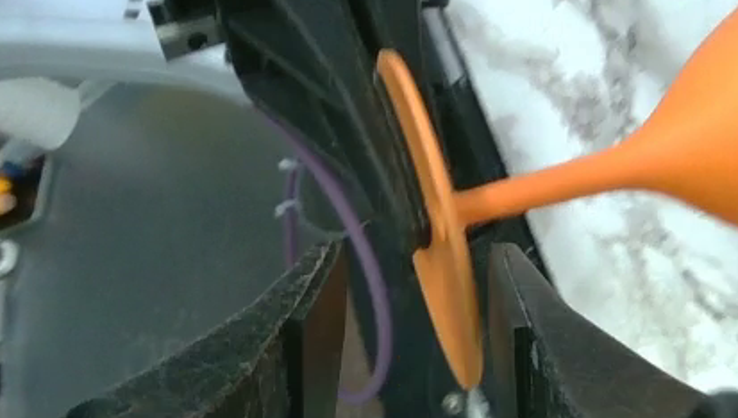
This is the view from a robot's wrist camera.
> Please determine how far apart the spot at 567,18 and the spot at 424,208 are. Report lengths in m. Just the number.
0.332
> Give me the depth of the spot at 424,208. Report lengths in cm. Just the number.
18.2
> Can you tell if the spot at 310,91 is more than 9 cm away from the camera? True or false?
True
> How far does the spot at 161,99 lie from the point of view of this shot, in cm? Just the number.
72.1
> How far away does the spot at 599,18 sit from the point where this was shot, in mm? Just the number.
456
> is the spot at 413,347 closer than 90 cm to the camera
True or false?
True
